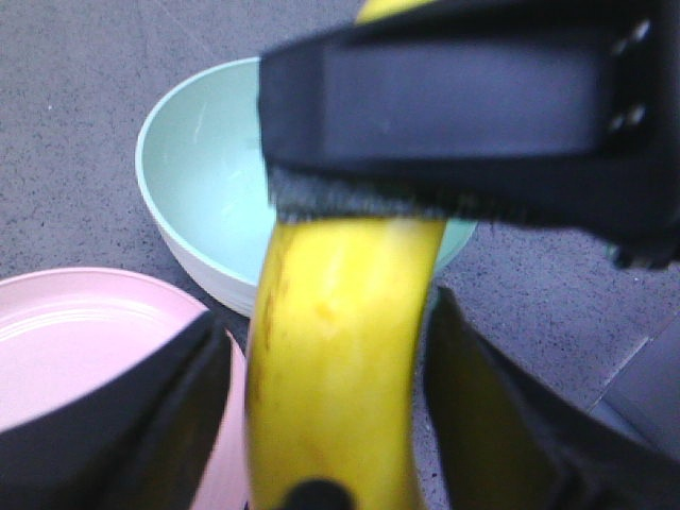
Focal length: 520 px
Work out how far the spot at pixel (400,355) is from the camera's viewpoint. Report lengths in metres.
About 0.107 m.
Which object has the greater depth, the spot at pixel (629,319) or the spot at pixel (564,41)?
The spot at pixel (629,319) is deeper.
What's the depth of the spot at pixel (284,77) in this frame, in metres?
That's 0.096 m.
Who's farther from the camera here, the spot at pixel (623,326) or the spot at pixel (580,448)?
Probably the spot at pixel (623,326).
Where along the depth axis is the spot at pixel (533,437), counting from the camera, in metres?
It's 0.076 m away.
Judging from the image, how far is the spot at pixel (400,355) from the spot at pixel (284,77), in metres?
0.059 m
